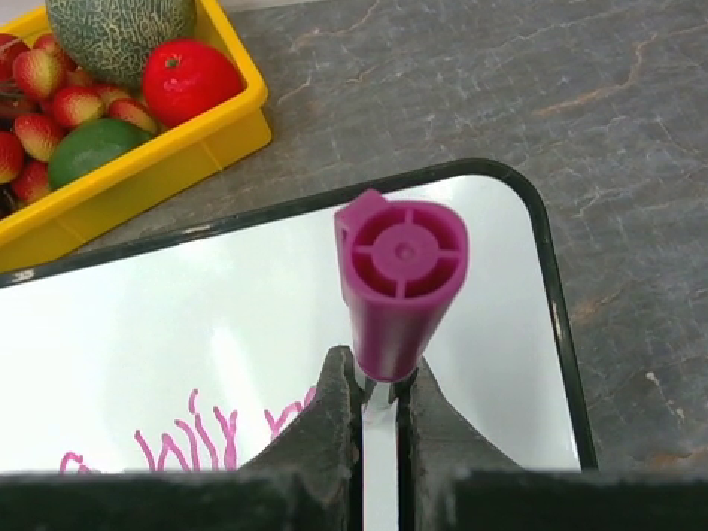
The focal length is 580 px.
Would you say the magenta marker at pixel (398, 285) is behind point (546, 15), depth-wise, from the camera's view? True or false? false
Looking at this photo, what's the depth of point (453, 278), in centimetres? 6.2cm
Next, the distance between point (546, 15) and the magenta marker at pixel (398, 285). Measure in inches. 20.1in
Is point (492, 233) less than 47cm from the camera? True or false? true
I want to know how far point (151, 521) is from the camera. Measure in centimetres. 3.4cm
